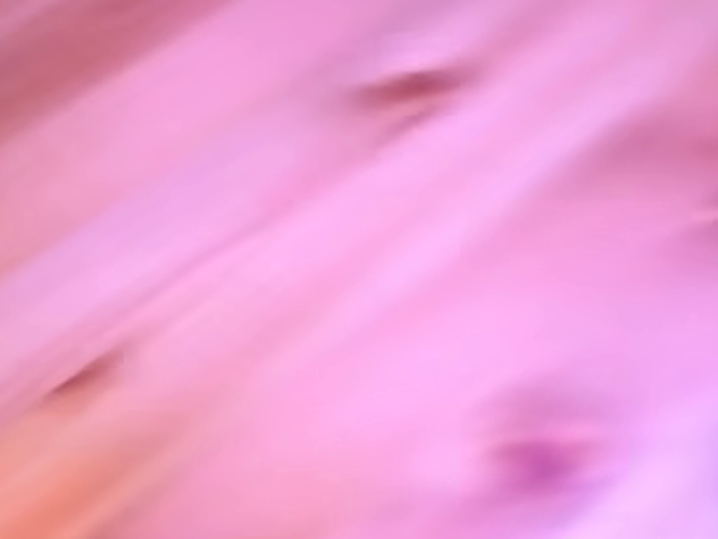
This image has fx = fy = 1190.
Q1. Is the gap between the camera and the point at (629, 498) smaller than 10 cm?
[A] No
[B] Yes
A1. A

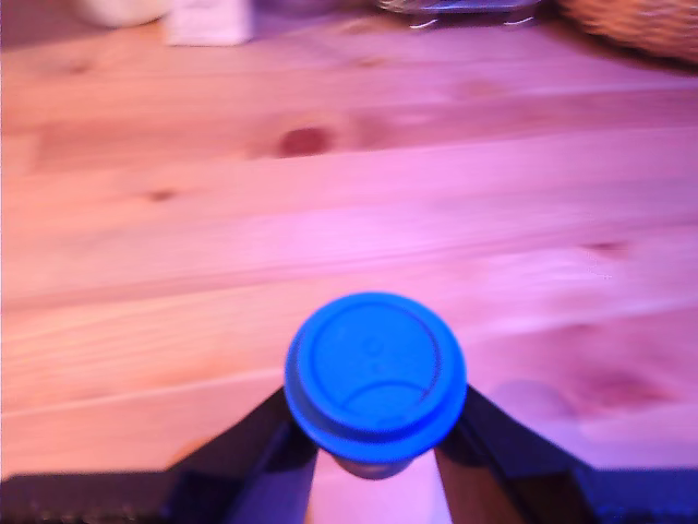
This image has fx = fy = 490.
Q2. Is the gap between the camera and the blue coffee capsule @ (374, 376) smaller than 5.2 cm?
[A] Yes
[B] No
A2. B

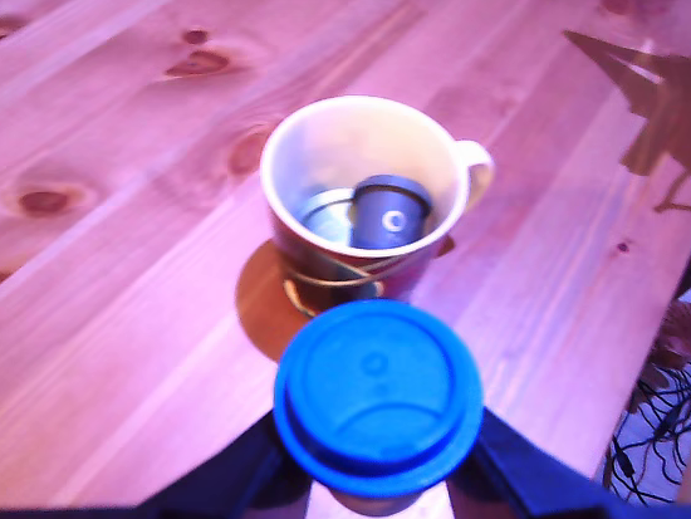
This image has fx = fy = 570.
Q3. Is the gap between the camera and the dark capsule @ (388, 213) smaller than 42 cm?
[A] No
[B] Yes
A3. B

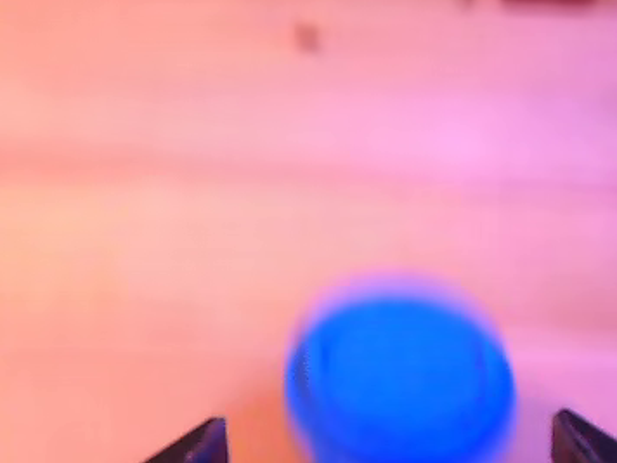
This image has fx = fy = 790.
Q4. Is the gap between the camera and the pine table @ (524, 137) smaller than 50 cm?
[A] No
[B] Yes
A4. B

